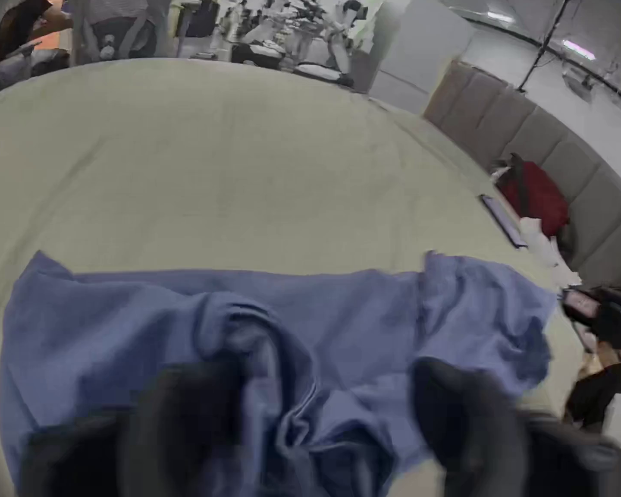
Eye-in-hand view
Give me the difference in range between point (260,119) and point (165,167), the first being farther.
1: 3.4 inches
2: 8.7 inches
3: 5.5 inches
3
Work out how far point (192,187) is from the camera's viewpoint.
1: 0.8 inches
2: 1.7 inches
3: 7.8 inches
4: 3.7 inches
3
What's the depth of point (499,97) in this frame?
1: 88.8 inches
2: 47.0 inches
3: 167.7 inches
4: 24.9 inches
4
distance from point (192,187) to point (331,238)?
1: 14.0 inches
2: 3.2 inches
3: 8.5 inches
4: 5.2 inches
4
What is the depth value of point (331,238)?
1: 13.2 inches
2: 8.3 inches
2
